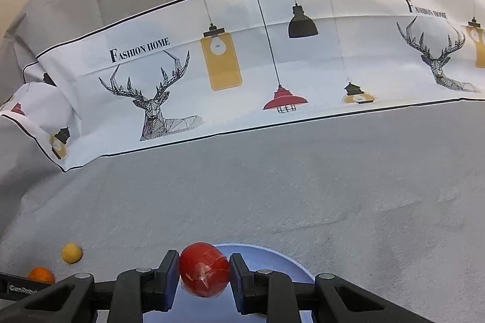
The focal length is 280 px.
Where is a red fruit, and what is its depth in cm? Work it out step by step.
Position in the image: (204, 268)
Edges: (204, 242), (204, 297)
Size in pixels = 297 - 242 = 55 px
Real size ~ 2.9 cm
Depth = focal length * real size / size in pixels = 280 * 2.9 / 55 = 14.8 cm
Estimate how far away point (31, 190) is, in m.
0.443
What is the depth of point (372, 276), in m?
0.216
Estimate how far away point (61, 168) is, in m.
0.511
